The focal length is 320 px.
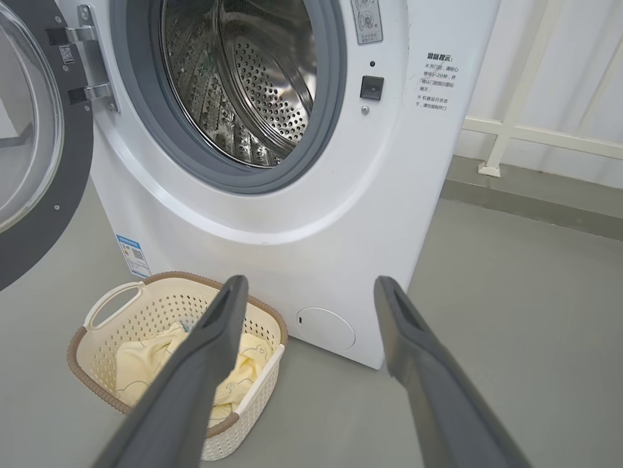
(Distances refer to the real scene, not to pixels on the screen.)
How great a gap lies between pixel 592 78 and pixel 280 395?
3.836 feet

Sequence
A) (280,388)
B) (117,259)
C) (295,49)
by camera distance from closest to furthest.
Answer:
(280,388) < (295,49) < (117,259)

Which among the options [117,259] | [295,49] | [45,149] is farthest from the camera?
[117,259]

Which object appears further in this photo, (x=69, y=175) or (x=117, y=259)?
(x=117, y=259)

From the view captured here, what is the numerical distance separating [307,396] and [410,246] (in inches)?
12.14

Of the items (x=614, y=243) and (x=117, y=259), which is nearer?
(x=117, y=259)

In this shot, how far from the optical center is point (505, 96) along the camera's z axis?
1001mm

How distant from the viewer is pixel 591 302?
0.735 metres

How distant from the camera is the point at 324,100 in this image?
13.56 inches

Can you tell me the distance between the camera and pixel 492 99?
1.019 m

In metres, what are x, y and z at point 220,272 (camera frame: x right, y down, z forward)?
(-0.159, 0.067, 0.558)

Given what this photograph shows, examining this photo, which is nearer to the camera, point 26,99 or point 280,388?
point 26,99

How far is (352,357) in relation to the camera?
1.822ft

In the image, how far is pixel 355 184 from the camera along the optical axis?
0.383m

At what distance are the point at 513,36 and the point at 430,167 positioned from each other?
2.946ft

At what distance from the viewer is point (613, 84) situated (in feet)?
2.929

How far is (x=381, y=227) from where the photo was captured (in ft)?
1.257

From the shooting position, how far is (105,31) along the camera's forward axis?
0.400m

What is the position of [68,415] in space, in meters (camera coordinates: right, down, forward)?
(-0.374, 0.279, 0.466)

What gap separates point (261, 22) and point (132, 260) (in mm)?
561

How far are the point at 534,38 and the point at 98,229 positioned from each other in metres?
1.319

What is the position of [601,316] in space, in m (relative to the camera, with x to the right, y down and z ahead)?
(0.634, 0.179, 0.701)

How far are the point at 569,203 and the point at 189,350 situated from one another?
1227mm
